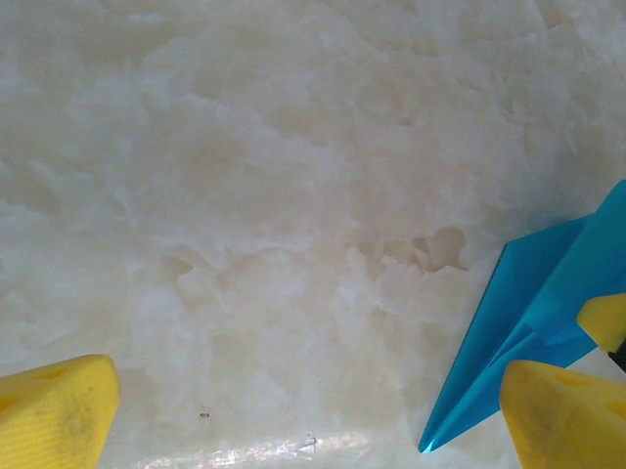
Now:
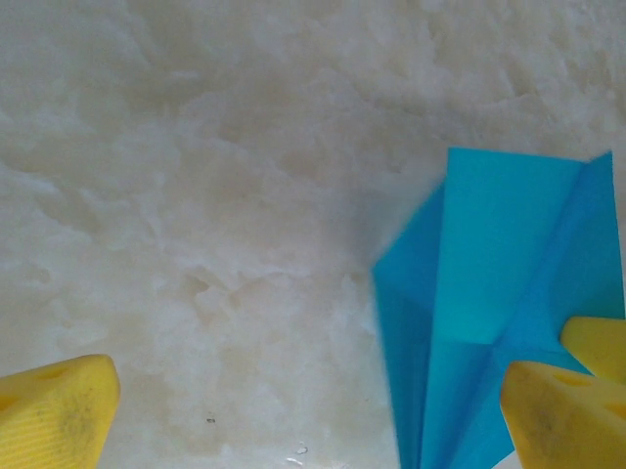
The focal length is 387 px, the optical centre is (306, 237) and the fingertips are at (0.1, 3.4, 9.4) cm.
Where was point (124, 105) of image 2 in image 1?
[76, 58]
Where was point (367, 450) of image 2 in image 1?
[382, 438]
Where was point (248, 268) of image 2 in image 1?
[238, 244]
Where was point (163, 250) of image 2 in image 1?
[136, 228]
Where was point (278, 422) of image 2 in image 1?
[281, 413]
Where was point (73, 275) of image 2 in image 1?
[31, 261]
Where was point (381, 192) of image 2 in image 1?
[390, 149]
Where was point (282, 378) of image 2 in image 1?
[283, 365]
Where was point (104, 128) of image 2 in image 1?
[53, 88]
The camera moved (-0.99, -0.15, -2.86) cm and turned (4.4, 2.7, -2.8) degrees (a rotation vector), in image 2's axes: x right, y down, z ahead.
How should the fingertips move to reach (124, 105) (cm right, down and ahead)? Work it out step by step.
Same point in image 1: (76, 58)
Lens distortion: small
With the camera's turn undone = (76, 58) rotated by (-4.4, -2.7, 2.8) degrees = (67, 77)
Shift in x = 67 - 124 = -57 px
Pixels from centre = 67 - 306 = -239 px
Depth = (focal length * move right - pixels from centre * move ahead) / shift = (387 * (-0.99) - (-239) * (-2.86)) / (-57) = (-383.13 - 683.54) / (-57) = -1066.67 / (-57) = 18.7 cm
Right of the camera ~ -9.0 cm
Down from the camera ~ -6.5 cm
From the fingertips = (right, down, depth) - fingertips = (-9.0, -6.5, 18.7) - (0.1, 3.4, 9.4) = (-9.1, -9.9, 9.3) cm
Would closing now pinch that exact spot? no
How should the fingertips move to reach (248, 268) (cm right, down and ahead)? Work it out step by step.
Same point in image 1: (238, 244)
Lens distortion: small
With the camera's turn undone = (238, 244) rotated by (-4.4, -2.7, 2.8) degrees = (218, 270)
Shift in x = 218 - 248 = -30 px
Pixels from centre = 218 - 306 = -88 px
Depth = (focal length * move right - pixels from centre * move ahead) / shift = (387 * (-0.99) - (-88) * (-2.86)) / (-30) = (-383.13 - 251.68) / (-30) = -634.81 / (-30) = 21.2 cm
Right of the camera = (x - centre x) * depth / focal length = (248 - 306) * 21.2 / 387 = -3.2 cm
Down from the camera = (y - centre y) * depth / focal length = (268 - 237) * 21.2 / 387 = 1.7 cm
From the fingertips = (right, down, depth) - fingertips = (-3.2, 1.7, 21.2) - (0.1, 3.4, 9.4) = (-3.3, -1.7, 11.8) cm
Would closing now pinch that exact spot? no
